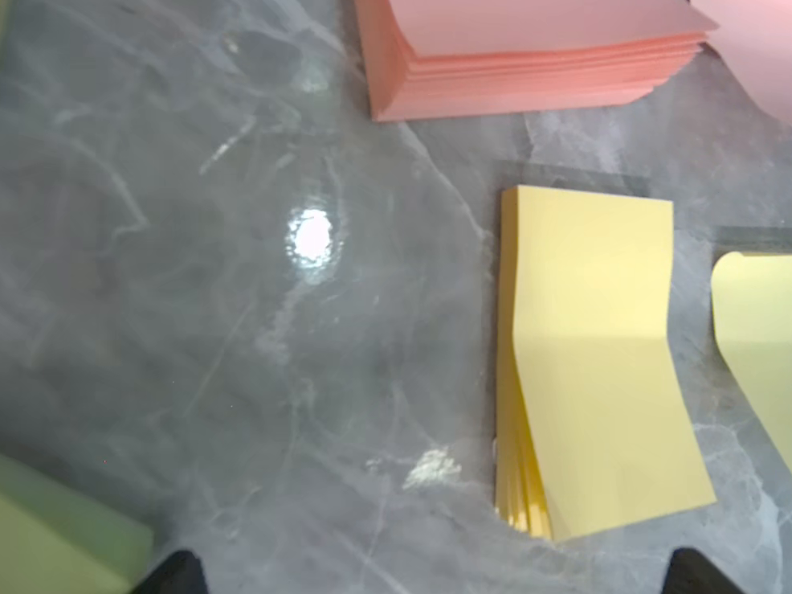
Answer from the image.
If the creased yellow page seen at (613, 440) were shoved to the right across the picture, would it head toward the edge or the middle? the edge
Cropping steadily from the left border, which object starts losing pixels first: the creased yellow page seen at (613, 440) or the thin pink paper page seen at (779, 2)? the creased yellow page
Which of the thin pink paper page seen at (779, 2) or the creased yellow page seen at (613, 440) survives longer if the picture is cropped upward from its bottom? the thin pink paper page
